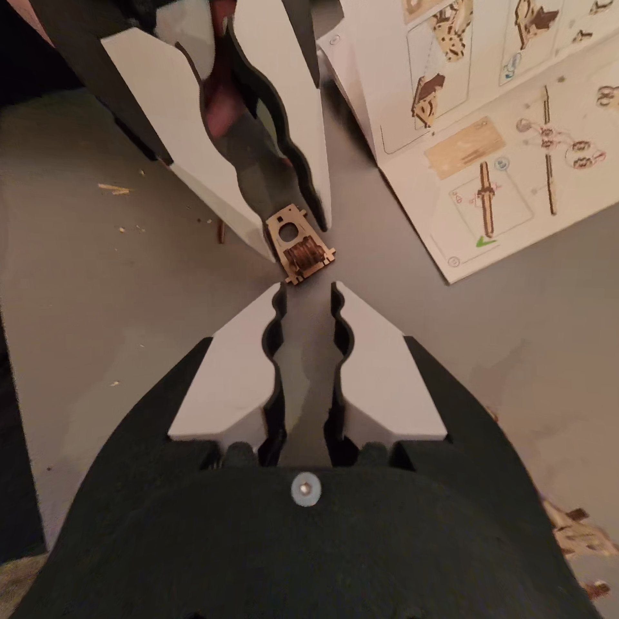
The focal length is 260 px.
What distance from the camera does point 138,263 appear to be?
0.189m

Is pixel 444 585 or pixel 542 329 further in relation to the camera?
pixel 542 329

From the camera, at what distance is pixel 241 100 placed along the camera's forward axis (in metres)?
0.155

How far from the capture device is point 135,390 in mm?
178

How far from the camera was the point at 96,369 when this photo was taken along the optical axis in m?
0.184

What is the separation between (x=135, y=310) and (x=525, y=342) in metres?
0.249

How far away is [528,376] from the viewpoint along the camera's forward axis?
0.144 metres

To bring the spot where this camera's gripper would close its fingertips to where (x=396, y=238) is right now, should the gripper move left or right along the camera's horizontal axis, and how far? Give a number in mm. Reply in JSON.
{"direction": "right", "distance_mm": 54}

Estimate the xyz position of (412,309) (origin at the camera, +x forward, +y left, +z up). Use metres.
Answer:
(0.157, -0.062, 0.000)

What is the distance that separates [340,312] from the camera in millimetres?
107

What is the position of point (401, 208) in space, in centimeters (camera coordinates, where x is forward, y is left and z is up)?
(16.5, -5.9, 6.4)

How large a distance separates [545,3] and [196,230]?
23.0 centimetres

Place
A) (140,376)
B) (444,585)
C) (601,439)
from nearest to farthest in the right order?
(444,585)
(601,439)
(140,376)

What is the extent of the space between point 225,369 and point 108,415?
0.160 m

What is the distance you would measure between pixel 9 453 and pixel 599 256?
16.04 inches

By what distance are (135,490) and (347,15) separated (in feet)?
0.622

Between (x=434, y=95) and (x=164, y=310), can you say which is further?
(x=164, y=310)

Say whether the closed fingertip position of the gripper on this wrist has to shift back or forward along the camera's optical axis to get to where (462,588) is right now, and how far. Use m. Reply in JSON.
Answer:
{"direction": "back", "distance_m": 0.114}

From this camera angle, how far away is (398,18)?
122 millimetres

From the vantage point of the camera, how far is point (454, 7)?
124 mm

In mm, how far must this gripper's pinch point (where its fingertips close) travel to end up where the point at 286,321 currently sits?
32

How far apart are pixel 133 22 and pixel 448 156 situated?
165 mm

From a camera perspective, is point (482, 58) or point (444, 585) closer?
point (444, 585)

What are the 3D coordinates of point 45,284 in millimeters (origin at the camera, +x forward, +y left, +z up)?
(198, 201, 19)

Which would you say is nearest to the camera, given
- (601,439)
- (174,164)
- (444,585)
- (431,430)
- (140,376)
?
(444,585)

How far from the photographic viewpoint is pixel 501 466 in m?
0.057

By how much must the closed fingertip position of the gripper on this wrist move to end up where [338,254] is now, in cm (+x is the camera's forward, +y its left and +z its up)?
(1.5, -1.8, 2.1)
